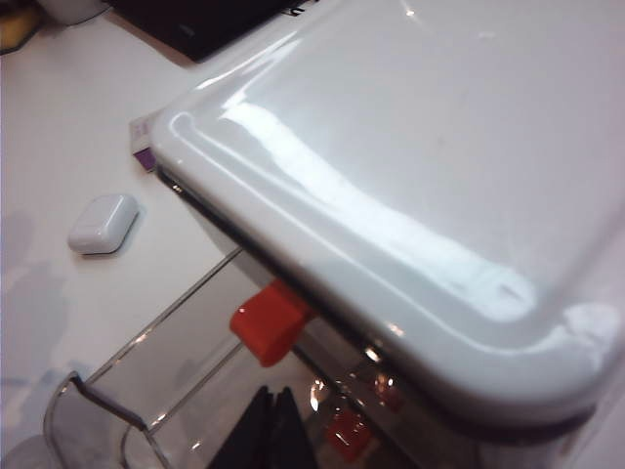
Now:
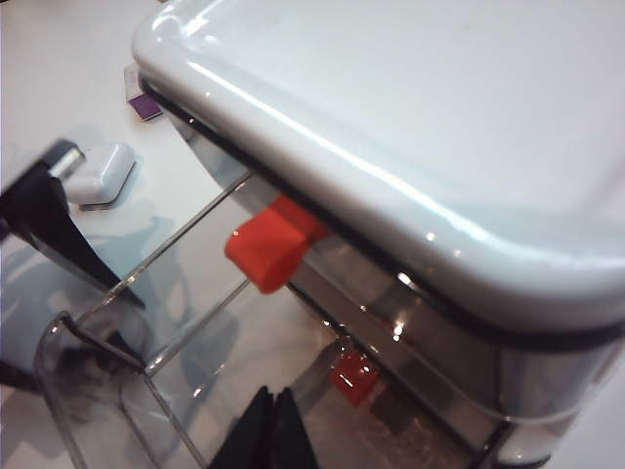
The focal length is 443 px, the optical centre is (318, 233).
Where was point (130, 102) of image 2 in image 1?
[135, 154]
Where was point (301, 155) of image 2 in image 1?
[301, 253]
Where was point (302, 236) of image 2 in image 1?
[299, 315]
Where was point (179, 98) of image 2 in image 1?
[192, 187]
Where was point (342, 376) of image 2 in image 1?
[337, 435]
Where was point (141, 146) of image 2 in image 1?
[144, 196]
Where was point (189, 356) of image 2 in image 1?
[188, 410]
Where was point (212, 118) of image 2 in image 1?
[222, 209]
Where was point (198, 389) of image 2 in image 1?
[197, 443]
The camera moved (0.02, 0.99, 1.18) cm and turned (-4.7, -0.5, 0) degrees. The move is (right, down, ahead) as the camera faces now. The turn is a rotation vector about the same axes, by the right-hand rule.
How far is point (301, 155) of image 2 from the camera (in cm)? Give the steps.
Match in image 1: (301, 253)
Lens distortion: small
Without the rotation = (301, 253) rotated by (4.7, 0.5, 0) degrees = (305, 217)
Shift in y = 217 - 155 = 62 px
Pixels from centre = 217 - 233 = -16 px
Depth = (focal length × move down - pixels from centre × move ahead) / shift = (443 × 0.99 - (-16) × 1.18) / 62 = (438.57 - (-18.88)) / 62 = 457.45 / 62 = 7.4 cm
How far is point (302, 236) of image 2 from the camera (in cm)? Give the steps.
Match in image 1: (299, 315)
Lens distortion: small
Without the rotation = (299, 315) rotated by (4.7, 0.5, 0) degrees = (303, 278)
Shift in y = 278 - 236 = 42 px
Pixels from centre = 278 - 233 = 45 px
Depth = (focal length × move down - pixels from centre × move ahead) / shift = (443 × 0.99 - 45 × 1.18) / 42 = (438.57 - 53.1) / 42 = 385.47 / 42 = 9.2 cm
